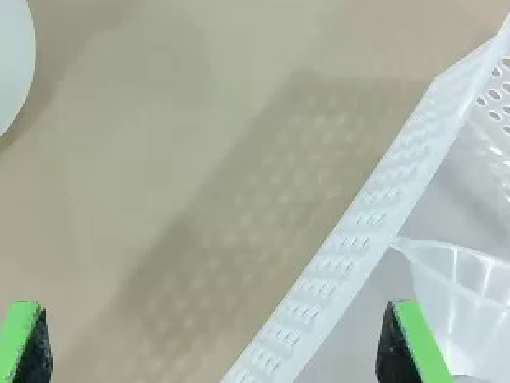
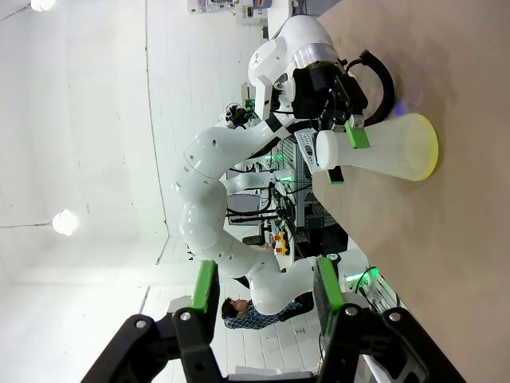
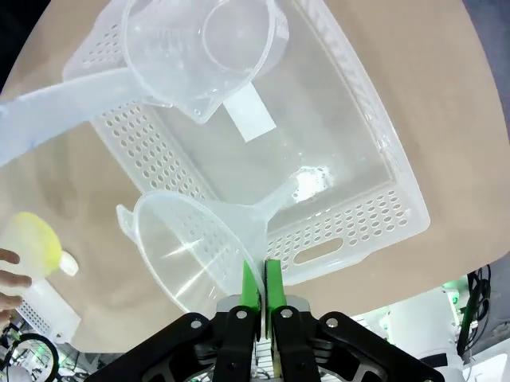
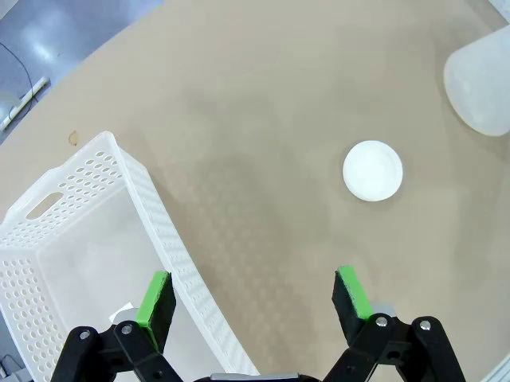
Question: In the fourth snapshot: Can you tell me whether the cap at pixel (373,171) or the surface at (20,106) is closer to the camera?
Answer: cap at pixel (373,171)

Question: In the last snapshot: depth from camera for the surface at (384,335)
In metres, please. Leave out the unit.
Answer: 0.084

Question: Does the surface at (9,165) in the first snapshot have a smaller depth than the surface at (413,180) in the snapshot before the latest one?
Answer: No

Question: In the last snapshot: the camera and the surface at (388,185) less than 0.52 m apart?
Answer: Yes

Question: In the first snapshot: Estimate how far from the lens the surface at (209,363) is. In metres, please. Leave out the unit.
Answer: 0.263

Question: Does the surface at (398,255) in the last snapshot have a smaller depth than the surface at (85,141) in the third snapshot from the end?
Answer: Yes

